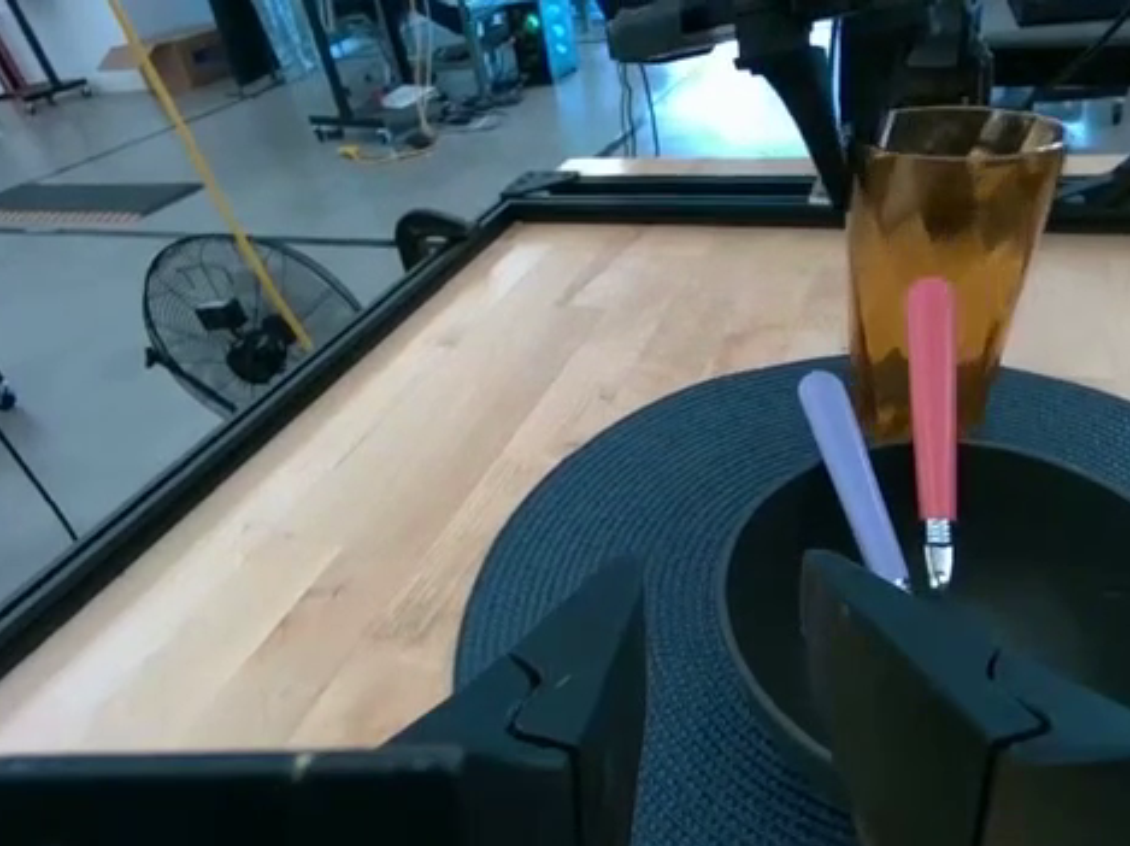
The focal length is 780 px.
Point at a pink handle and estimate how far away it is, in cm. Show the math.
Pixel: (931, 300)
Edge pixels: (931, 278), (931, 519)
Span in pixels = 519 − 278 = 241 px
True span ≈ 9.5 cm
Distance = focal length × true span / span in pixels = 780 × 9.5 / 241 = 30.7 cm
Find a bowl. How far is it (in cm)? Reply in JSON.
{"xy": [1085, 586], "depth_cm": 27.0}
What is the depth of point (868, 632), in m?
0.08
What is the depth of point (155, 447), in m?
2.11
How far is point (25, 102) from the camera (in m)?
5.67
